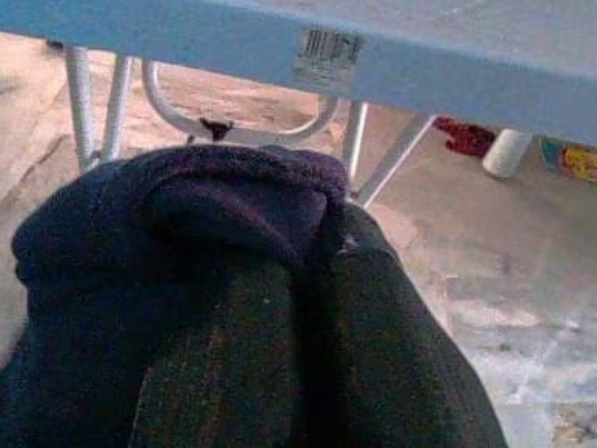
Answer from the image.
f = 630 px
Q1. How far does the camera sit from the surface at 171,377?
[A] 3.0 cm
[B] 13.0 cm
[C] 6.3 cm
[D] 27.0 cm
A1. [C]

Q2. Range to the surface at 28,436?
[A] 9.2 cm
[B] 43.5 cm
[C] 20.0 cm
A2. [A]

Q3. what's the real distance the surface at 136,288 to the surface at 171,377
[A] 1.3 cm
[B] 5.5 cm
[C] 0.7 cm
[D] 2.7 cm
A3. [D]

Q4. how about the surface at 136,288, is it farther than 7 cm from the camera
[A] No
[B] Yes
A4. [B]

